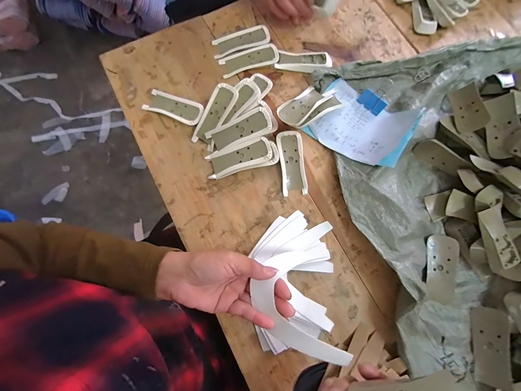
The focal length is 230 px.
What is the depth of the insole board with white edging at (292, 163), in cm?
43.0
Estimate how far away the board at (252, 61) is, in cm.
48.1
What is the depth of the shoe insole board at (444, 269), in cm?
39.0
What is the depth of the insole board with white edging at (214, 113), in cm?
42.6
